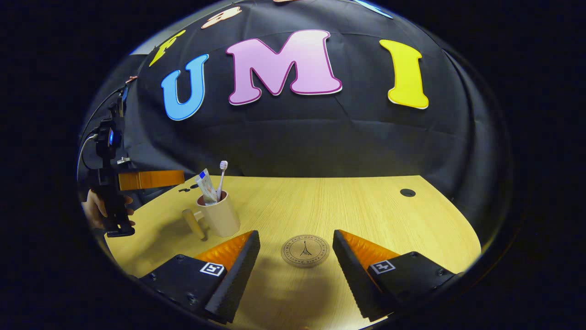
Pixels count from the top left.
The distance separating the coaster at [305, 250] and the point at [327, 170] is roughly 35.2cm.
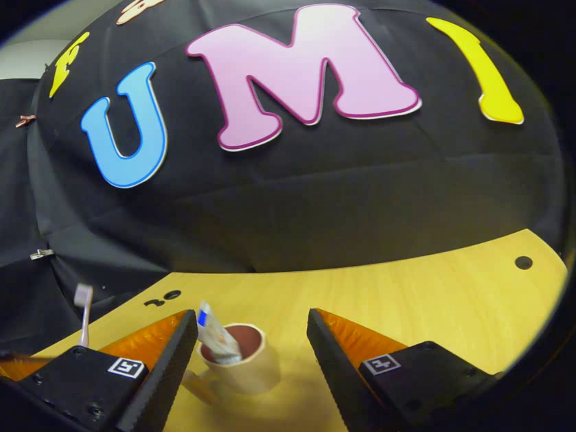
The distance separating the toothpaste at [217, 338] and the cup at [247, 366] is roughly 5.2cm.
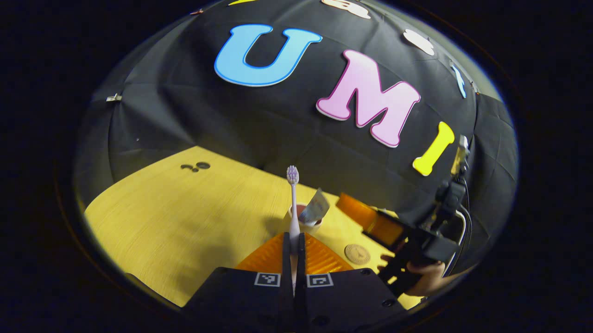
The distance separating the coaster at [356, 254] and the table at [185, 222] is roughly 42.9cm.
